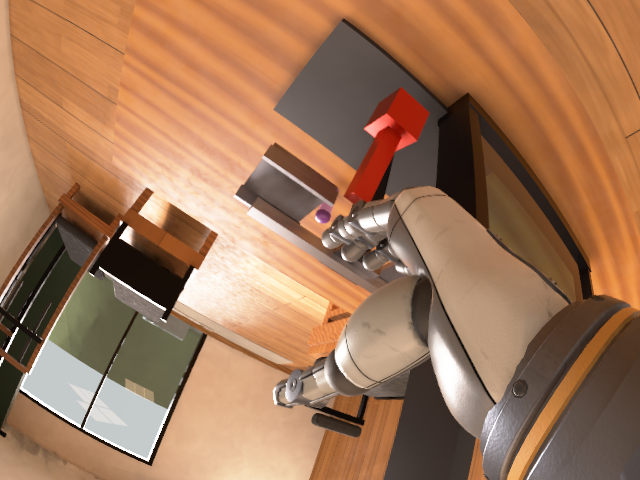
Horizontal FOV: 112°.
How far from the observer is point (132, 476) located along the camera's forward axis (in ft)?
11.680

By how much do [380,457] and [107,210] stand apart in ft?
13.140

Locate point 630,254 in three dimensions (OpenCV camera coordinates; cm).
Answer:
(62.1, 2.9, 44.7)

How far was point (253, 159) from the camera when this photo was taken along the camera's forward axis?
1.929ft

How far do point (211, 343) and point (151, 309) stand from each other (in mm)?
2639

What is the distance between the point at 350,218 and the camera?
0.184 meters

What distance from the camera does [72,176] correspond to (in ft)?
8.504

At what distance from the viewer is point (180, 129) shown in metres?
0.575

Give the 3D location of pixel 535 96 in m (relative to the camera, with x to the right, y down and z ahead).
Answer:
(0.278, -0.185, 0.332)

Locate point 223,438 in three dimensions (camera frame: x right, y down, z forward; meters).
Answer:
(-1.612, 3.316, 4.629)

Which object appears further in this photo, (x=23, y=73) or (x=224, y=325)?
(x=224, y=325)

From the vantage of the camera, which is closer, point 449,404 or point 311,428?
point 449,404

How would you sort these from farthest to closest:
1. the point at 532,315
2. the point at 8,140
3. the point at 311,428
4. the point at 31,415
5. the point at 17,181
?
the point at 311,428, the point at 31,415, the point at 17,181, the point at 8,140, the point at 532,315

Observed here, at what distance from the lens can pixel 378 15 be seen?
0.325m

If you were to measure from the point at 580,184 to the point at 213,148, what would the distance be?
65.1 centimetres

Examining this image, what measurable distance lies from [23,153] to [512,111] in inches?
157.44

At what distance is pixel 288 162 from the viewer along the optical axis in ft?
0.895

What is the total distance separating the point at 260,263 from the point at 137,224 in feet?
3.497

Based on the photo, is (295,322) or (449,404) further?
(295,322)

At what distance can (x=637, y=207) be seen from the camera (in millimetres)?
1113

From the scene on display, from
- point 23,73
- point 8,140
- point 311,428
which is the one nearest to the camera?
point 23,73

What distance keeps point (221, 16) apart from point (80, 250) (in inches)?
137.74

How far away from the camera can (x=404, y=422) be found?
187 mm
